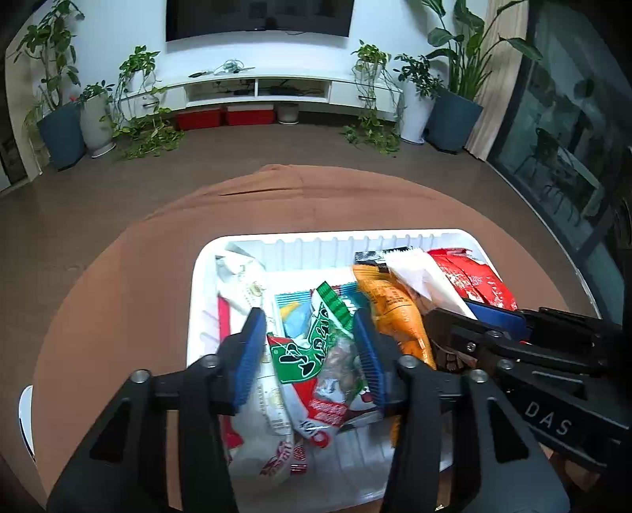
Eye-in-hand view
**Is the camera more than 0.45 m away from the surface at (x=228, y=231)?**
no

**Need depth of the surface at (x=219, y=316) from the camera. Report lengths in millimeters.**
around 137 mm

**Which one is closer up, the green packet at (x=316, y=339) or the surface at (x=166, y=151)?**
the green packet at (x=316, y=339)

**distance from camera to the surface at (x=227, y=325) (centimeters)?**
around 13.6 cm

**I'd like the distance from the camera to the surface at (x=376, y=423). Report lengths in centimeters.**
around 11.0 cm

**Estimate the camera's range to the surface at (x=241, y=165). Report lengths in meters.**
around 1.178 m

